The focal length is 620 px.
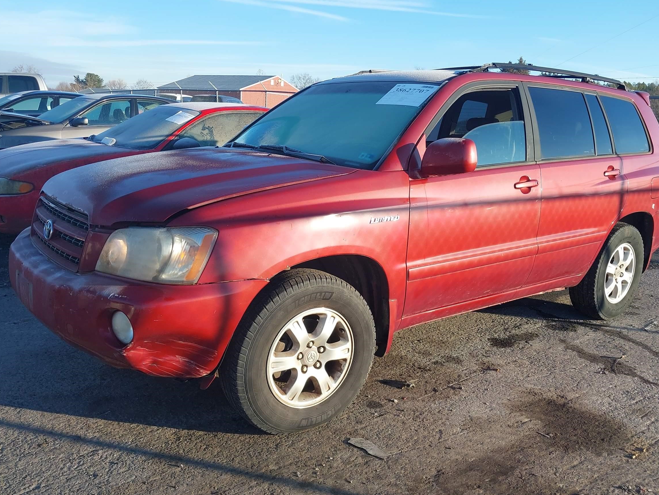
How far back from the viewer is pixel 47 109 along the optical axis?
13240 mm

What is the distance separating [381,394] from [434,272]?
2.59ft

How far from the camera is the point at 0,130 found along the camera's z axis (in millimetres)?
8409

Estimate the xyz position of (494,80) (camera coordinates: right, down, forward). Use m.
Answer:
(1.11, -1.12, 4.11)

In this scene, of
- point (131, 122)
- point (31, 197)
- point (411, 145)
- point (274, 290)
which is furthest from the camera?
point (131, 122)

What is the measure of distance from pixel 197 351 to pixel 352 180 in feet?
3.90

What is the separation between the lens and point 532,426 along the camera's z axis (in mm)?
3341

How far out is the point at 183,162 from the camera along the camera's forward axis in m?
3.65

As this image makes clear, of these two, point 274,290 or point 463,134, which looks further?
point 463,134

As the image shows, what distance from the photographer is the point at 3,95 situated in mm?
16604

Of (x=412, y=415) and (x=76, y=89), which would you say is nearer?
(x=412, y=415)

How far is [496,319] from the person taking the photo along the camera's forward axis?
5.07 meters

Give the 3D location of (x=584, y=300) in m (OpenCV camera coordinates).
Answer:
(2.07, 0.43, 4.98)

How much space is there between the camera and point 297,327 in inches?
121

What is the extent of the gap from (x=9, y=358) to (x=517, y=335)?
357cm

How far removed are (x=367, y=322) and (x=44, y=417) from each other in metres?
1.77

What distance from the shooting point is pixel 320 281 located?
3.05 meters

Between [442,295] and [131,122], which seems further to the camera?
[131,122]

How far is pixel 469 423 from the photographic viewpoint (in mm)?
3355

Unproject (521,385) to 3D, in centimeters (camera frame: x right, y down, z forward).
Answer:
(121, 86, 386)

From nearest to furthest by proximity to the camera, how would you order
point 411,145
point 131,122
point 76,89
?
point 411,145 → point 131,122 → point 76,89

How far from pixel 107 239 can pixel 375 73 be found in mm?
2446

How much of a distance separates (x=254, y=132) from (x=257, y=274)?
191 cm
